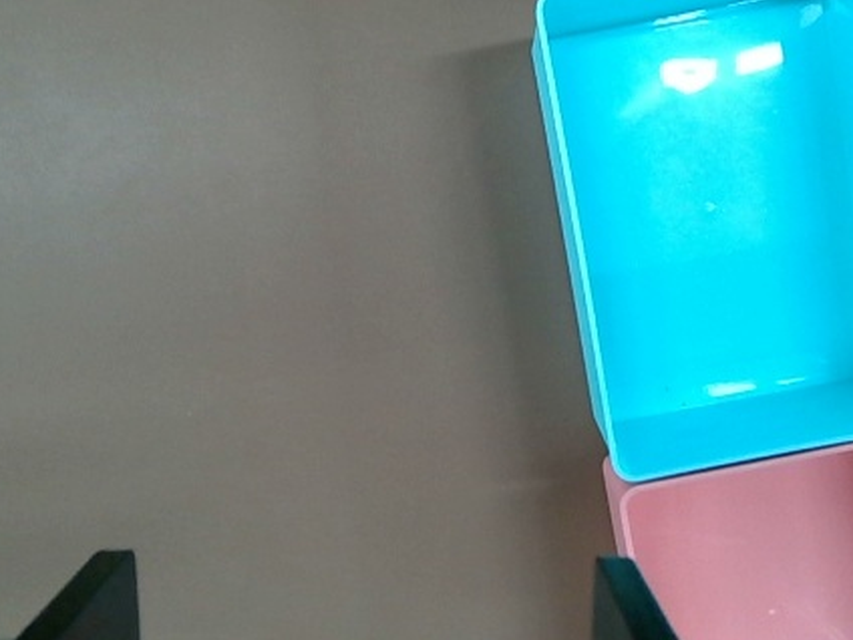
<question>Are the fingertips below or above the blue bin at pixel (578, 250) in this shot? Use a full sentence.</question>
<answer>The fingertips appear below the blue bin at pixel (578, 250) in the shot.</answer>
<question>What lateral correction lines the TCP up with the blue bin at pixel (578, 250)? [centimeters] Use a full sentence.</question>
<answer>The lateral move that lines the hand up with the blue bin at pixel (578, 250) is 11.3 cm right.</answer>
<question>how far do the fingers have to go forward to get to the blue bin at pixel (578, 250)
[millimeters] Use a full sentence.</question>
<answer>Counting only the direction the gripper points, the blue bin at pixel (578, 250) is ahead of the jaw tips by 342 mm.</answer>
